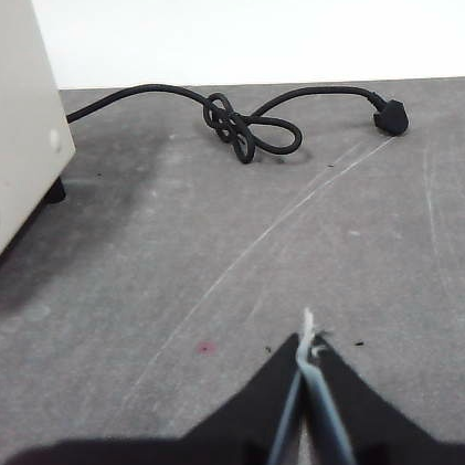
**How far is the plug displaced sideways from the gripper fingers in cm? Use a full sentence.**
Measured sideways from the fingers, the position of the plug is 9.3 cm to the right.

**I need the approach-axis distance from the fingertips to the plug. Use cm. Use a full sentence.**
The along-axis distance from the fingertips to the plug works out to 43.5 cm.

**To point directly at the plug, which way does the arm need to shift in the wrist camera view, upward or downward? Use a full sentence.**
To point right at the plug, the image-frame shift for the gripper is up.

